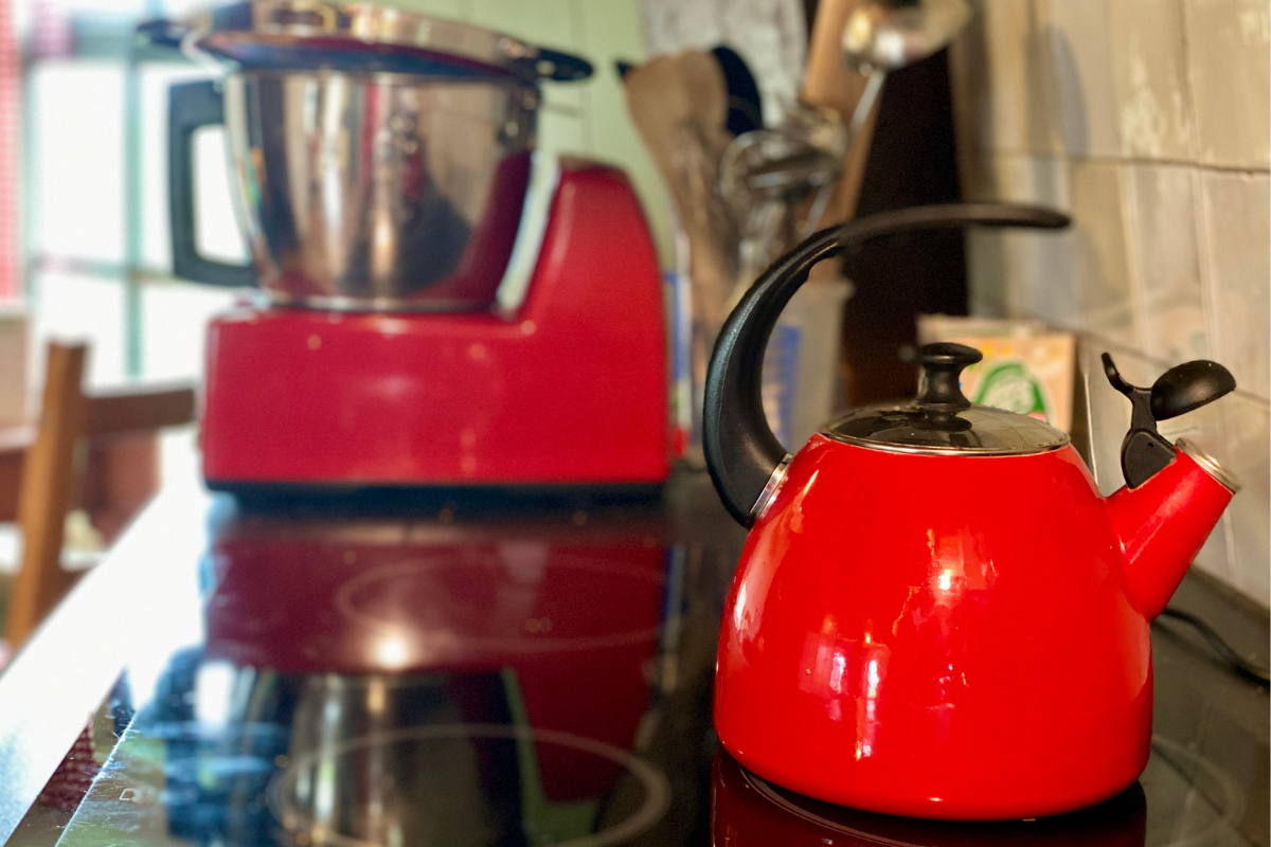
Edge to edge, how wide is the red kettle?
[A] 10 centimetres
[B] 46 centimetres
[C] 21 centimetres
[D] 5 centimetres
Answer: C
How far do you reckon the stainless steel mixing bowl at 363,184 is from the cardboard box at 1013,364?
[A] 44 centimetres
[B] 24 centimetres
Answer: A
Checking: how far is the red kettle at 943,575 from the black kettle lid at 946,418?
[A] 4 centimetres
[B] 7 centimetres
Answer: B
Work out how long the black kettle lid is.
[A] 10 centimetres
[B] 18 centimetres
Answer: A
